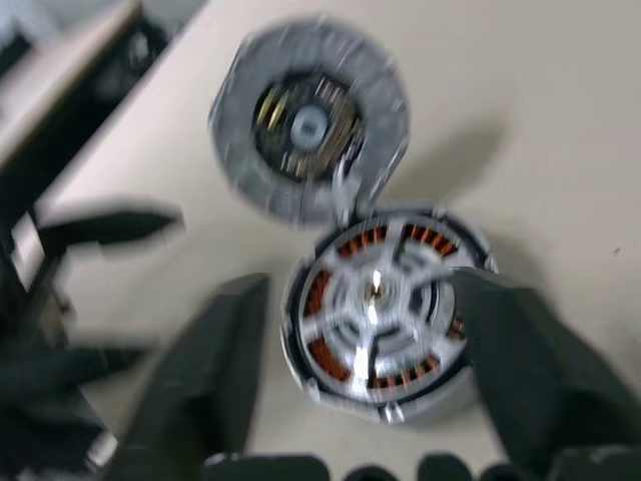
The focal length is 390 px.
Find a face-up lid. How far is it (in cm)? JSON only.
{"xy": [310, 117], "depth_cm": 17.7}
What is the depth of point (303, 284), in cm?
17.1
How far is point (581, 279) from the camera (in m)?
0.149
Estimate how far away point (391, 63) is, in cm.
16.8
